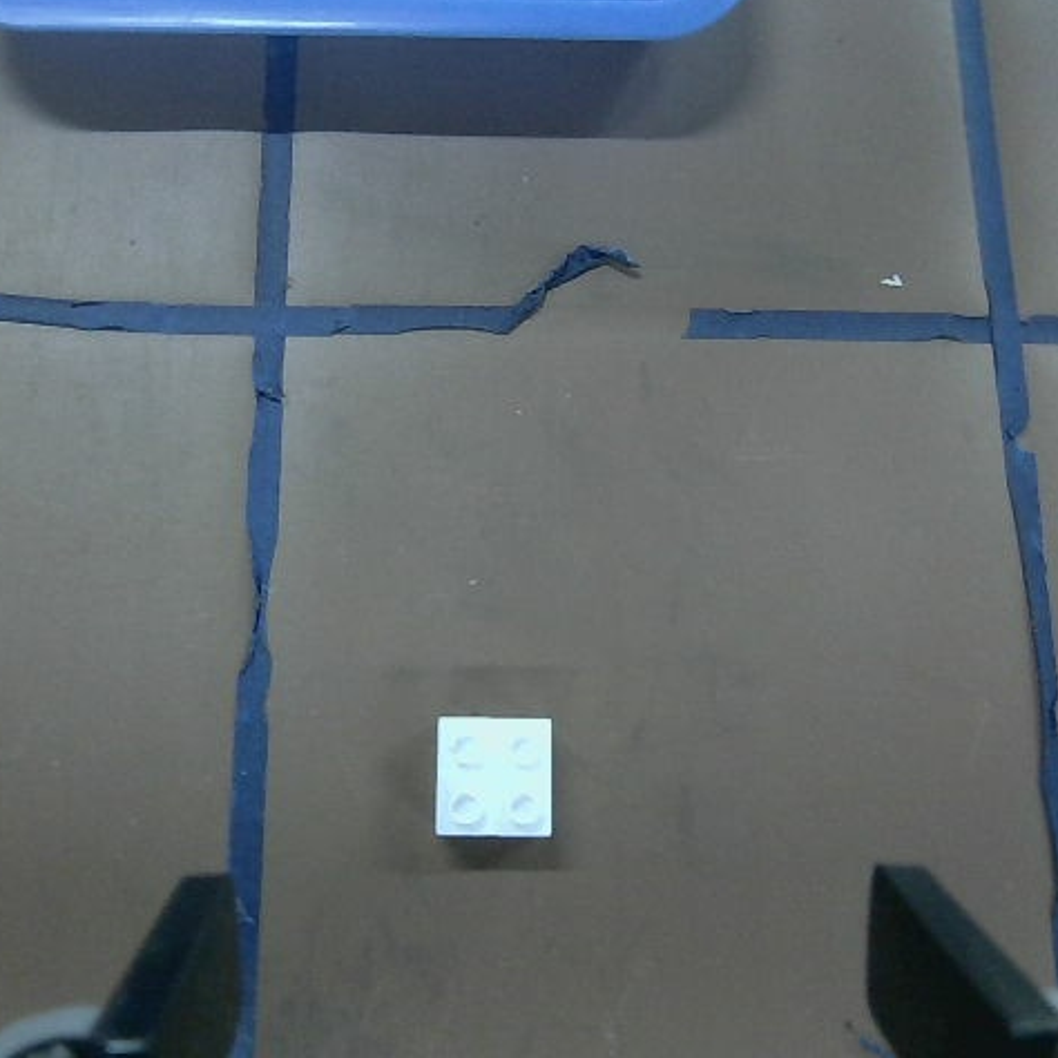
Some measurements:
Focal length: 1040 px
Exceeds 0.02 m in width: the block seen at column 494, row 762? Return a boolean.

true

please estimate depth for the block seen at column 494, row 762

28.5 cm

